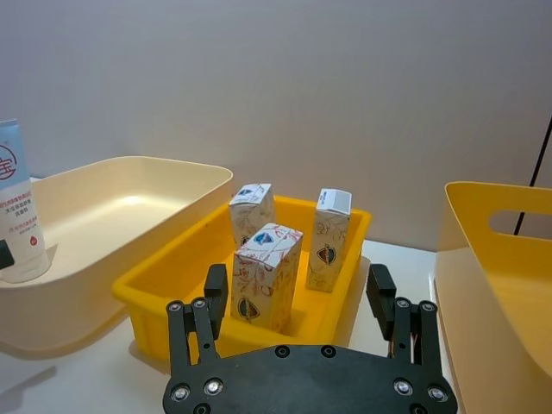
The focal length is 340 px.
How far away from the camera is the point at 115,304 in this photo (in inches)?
12.69

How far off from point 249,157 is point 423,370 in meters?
0.44

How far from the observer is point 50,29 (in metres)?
0.58

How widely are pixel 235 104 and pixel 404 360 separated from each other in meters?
0.44

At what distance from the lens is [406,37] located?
0.39 metres

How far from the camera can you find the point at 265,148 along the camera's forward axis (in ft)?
1.67

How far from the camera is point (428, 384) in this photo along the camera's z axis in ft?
0.36

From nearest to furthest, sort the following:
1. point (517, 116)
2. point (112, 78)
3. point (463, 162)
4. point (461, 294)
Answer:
1. point (461, 294)
2. point (517, 116)
3. point (463, 162)
4. point (112, 78)

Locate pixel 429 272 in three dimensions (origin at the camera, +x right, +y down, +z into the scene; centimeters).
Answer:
(19.2, 8.2, 42.5)

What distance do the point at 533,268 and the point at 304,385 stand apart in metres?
0.41

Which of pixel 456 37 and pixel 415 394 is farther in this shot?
pixel 456 37

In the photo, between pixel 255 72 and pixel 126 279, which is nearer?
pixel 126 279

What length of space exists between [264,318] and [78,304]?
160 mm

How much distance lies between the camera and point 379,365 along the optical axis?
0.12 meters

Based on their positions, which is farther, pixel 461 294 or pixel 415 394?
pixel 461 294

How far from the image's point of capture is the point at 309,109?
463 millimetres

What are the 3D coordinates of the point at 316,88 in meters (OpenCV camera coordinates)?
(0.052, -0.157, 0.448)

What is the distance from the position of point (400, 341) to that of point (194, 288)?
0.28 m

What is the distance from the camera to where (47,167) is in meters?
0.73

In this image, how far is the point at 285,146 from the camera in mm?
496

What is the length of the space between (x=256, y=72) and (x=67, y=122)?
41.9 cm

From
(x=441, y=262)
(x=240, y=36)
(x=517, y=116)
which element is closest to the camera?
(x=441, y=262)

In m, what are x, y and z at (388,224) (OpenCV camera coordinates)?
(0.158, 0.025, 0.482)
